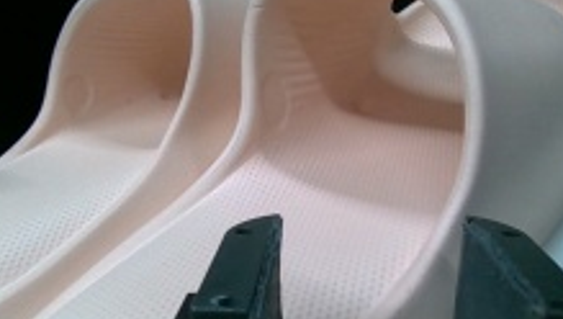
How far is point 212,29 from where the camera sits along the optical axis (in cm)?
18.7

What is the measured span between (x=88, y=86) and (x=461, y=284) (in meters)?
0.189

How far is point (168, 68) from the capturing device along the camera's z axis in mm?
252

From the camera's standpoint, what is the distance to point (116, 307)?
13.3cm

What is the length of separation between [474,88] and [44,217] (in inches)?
5.37

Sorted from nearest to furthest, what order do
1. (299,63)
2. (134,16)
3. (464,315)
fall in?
(464,315) < (299,63) < (134,16)

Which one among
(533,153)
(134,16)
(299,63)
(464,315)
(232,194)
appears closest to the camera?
(464,315)

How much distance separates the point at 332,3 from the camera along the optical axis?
185mm

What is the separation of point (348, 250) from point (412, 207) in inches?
1.02

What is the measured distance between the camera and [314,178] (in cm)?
17.1

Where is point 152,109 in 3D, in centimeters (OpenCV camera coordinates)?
(-5.5, -2.1, 25.0)

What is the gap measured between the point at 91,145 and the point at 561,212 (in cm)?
17.2

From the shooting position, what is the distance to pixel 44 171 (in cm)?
21.0

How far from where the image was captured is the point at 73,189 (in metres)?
0.195

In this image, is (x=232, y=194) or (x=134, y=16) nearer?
(x=232, y=194)

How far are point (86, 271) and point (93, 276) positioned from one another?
11 mm

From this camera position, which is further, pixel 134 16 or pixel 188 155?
pixel 134 16

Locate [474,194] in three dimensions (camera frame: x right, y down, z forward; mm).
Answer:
(38, 7, 109)

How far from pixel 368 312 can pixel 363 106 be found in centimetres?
10.3

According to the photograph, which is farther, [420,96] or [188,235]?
[420,96]

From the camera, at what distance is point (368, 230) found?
0.147m

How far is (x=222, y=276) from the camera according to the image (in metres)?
0.074

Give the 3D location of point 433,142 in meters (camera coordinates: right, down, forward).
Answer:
(0.050, -0.005, 0.183)
